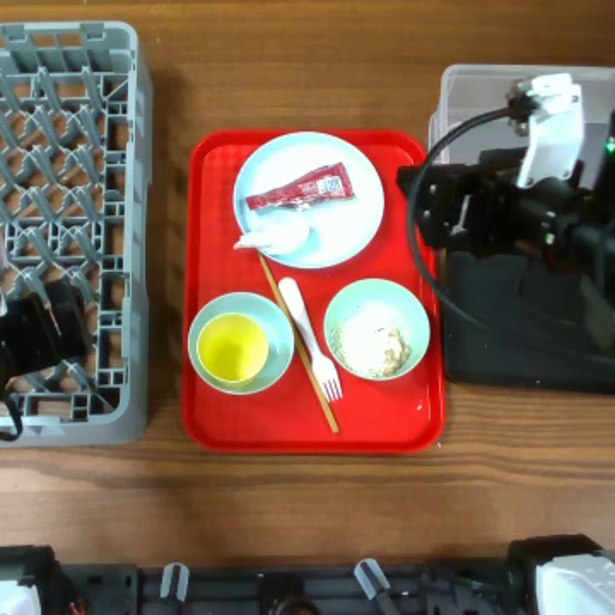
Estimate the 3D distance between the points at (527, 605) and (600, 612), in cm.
12.8
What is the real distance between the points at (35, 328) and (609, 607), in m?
0.497
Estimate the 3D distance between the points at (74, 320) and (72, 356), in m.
0.033
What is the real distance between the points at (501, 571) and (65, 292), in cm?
47.1
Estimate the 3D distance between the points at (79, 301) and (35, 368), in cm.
9.2
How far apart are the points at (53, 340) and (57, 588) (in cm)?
23.0
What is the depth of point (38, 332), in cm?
64.7
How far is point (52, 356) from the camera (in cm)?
65.2
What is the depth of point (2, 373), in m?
0.604
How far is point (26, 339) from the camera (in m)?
0.649
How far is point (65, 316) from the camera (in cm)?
66.2
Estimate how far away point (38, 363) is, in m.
0.655
